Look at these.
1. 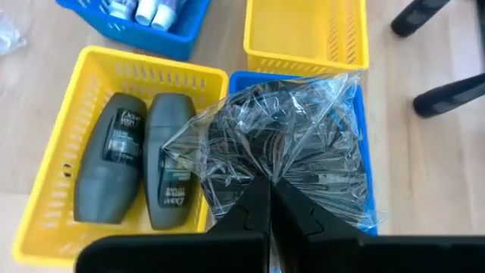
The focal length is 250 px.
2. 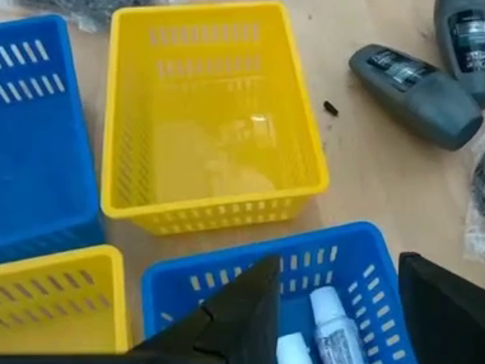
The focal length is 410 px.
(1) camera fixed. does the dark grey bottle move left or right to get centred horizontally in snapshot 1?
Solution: right
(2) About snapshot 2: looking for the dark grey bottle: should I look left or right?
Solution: right
